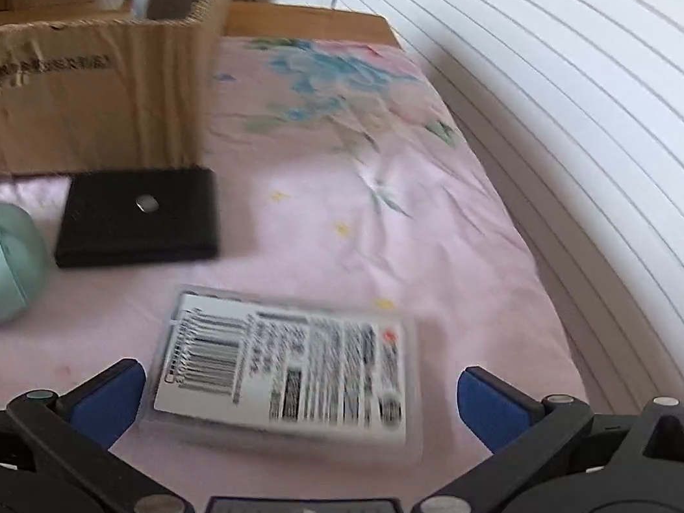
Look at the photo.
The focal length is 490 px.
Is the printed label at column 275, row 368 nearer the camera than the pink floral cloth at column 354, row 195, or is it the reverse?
The printed label
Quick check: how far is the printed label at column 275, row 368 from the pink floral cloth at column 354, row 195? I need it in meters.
0.096 meters
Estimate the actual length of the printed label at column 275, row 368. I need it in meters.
0.083 meters
